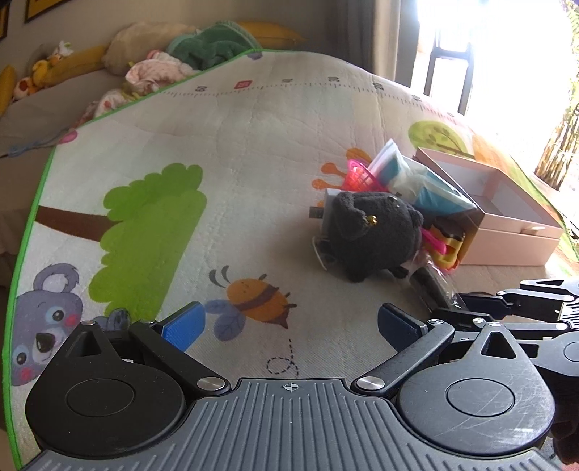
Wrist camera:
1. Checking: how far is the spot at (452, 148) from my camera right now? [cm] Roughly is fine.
48 centimeters.
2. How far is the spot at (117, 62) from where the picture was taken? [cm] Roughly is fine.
77 centimeters.
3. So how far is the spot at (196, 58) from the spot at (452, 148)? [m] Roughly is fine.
0.86 meters.
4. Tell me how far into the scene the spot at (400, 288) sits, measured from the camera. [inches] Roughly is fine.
9 inches.
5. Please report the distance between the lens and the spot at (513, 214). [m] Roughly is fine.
0.35 meters.
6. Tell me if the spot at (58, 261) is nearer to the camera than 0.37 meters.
Yes.
